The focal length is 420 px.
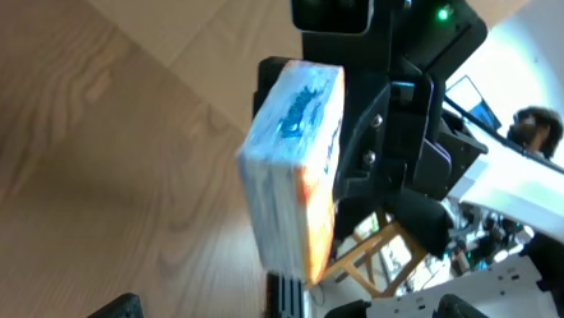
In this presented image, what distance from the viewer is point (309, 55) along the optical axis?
250 millimetres

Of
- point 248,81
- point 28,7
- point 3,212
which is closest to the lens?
point 3,212

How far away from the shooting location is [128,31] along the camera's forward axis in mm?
849

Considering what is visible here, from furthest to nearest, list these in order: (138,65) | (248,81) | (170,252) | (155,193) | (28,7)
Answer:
1. (248,81)
2. (138,65)
3. (28,7)
4. (155,193)
5. (170,252)

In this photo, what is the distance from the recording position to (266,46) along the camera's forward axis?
2.843ft

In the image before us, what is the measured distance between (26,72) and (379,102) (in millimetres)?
550

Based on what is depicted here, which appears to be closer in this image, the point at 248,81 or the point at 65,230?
the point at 65,230

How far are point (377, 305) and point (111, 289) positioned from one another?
31.4cm

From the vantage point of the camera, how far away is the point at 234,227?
2.366 ft

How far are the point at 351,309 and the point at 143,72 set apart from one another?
590 mm

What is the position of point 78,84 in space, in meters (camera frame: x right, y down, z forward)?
(-0.314, -0.114, 0.642)

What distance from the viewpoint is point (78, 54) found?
0.69m

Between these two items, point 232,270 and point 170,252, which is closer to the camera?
point 170,252

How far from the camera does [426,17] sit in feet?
0.88

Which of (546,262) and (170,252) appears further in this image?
(170,252)

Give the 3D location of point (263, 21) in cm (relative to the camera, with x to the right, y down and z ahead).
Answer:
(-3.7, -27.6, 84.0)

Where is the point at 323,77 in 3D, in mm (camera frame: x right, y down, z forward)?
(16, -31, 158)

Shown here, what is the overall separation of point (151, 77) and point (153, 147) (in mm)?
200

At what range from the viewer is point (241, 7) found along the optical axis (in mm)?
825

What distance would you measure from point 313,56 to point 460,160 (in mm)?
154

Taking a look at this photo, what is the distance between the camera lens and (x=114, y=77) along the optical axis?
729 millimetres

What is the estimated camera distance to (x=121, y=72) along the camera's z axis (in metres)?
0.76

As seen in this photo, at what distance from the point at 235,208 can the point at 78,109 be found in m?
0.31
